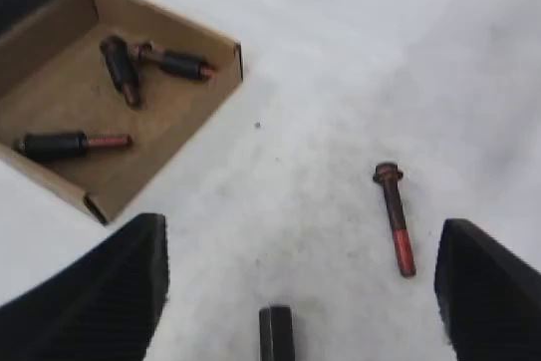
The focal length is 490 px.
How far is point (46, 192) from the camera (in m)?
0.323
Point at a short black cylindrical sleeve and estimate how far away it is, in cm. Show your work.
Position in the image: (276, 354)
Edges: (260, 342), (294, 341)
Apparent size = √((294 - 260)² + (342 - 341)²) = 34 px
Physical size ≈ 1.8 cm
Distance from the camera = focal length · physical size / apparent size = 490 · 1.8 / 34 = 25.9 cm
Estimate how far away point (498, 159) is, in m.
0.336
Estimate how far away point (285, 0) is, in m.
0.443
